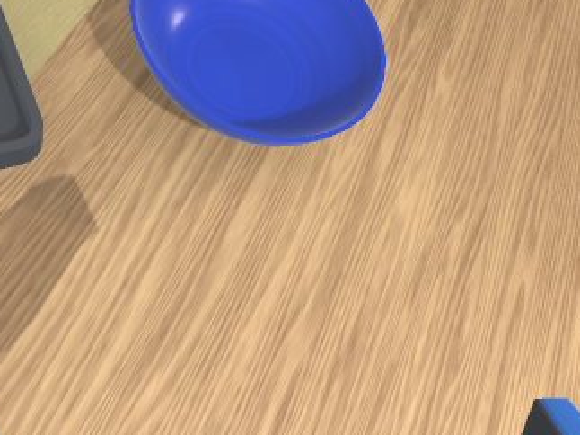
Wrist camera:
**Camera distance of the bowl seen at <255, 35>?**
38.4 centimeters

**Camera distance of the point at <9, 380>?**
24.8 centimeters

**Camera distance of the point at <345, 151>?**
37.9 centimeters

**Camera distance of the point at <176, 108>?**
34.1 centimeters

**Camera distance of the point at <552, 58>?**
50.0 centimeters

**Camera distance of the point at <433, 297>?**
35.9 centimeters

